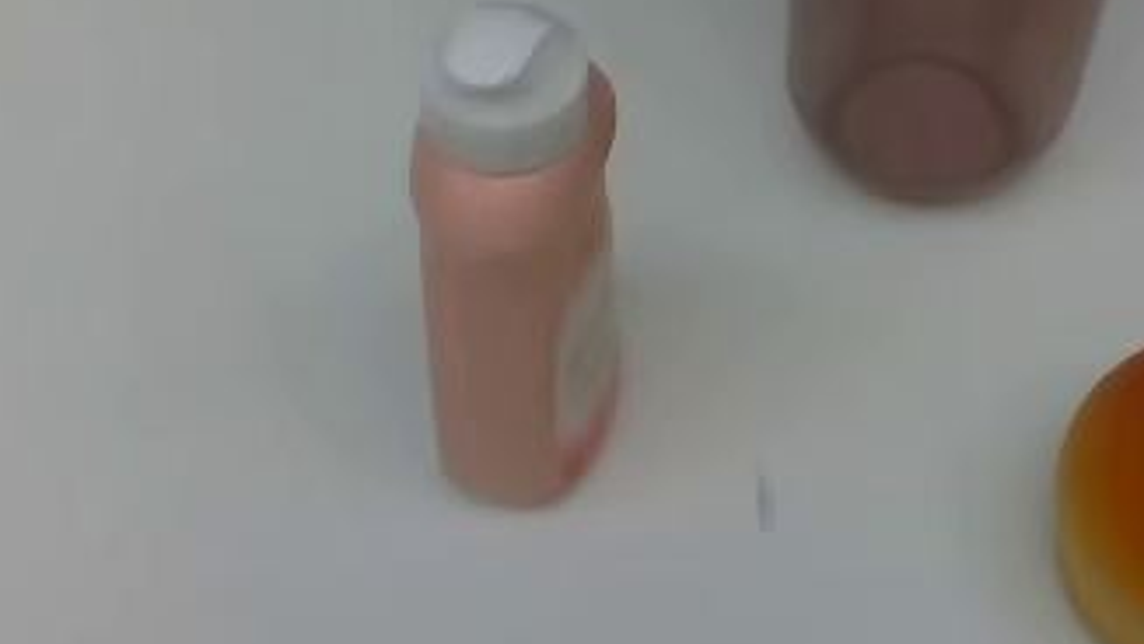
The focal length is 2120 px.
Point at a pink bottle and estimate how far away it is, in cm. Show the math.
Location: (519, 267)
Edges: (419, 258), (612, 252)
Size in pixels = √((612 − 419)² + (258 − 252)²) = 193 px
Physical size ≈ 3.5 cm
Depth = focal length × physical size / size in pixels = 2120 × 3.5 / 193 = 38.4 cm
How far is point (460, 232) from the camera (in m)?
0.344
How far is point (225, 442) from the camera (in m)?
0.425
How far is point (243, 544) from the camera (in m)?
0.412
